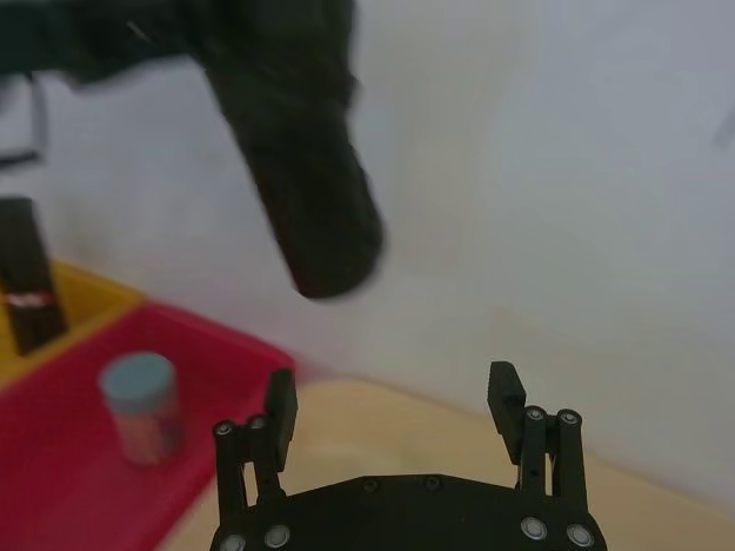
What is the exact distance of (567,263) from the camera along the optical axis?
0.28m

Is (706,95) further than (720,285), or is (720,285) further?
(720,285)

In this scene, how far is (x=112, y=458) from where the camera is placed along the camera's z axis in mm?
376

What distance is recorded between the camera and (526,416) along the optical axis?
0.15m

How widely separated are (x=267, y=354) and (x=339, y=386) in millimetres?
74

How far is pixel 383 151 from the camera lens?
0.30 metres

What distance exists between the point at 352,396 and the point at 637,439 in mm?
209

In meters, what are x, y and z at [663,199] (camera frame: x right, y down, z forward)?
(0.155, -0.040, 0.238)

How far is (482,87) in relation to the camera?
0.840 ft

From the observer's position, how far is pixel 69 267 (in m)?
0.51

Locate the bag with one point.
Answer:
[313,196]

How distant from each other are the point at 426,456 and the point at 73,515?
0.873 feet

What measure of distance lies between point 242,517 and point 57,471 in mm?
350

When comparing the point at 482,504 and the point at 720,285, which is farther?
the point at 720,285

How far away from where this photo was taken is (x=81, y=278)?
1.594 ft

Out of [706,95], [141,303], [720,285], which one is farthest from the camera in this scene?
[141,303]

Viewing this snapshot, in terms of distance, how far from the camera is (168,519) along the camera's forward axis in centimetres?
28.1

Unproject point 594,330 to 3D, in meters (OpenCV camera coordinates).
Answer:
(0.141, 0.034, 0.284)
